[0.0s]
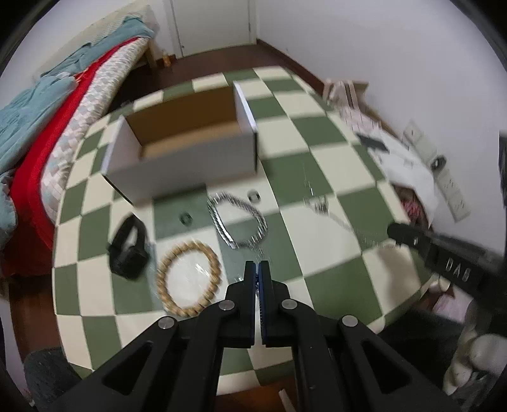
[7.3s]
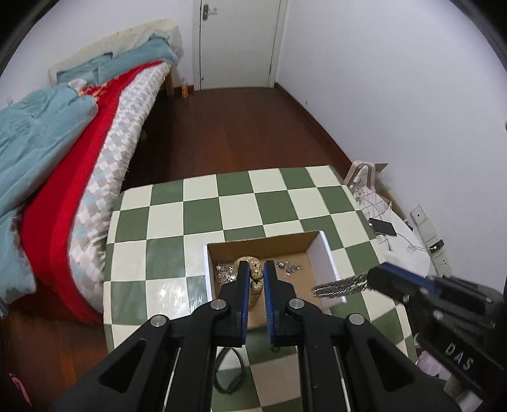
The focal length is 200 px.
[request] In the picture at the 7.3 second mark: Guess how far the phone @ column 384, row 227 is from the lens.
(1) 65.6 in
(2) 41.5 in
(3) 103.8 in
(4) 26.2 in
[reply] 4
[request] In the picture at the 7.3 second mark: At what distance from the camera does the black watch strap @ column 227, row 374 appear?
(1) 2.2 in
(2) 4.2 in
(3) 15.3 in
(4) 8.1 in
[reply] 4
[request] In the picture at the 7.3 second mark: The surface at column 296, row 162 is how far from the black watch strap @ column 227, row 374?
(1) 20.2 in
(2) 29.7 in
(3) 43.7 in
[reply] 3
